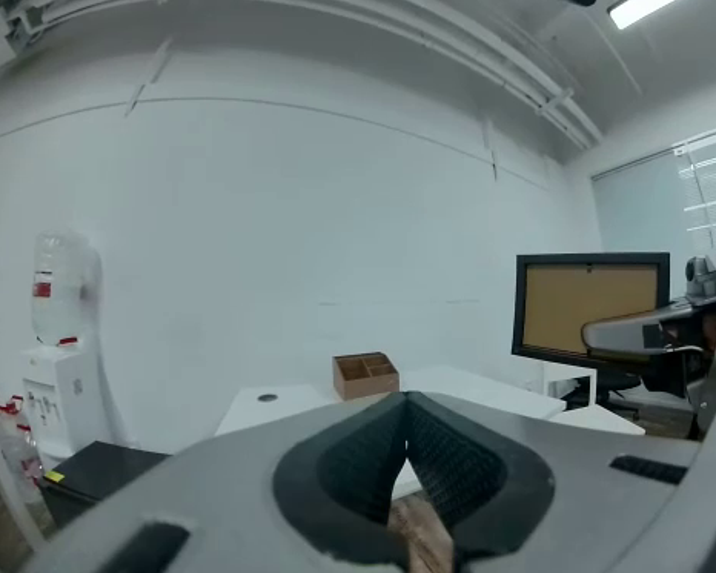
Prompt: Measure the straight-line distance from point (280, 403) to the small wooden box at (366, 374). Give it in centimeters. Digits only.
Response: 29.8

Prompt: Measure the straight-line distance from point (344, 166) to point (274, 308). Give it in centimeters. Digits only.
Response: 83.0

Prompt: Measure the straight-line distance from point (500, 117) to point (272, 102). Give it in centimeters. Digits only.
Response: 206.9

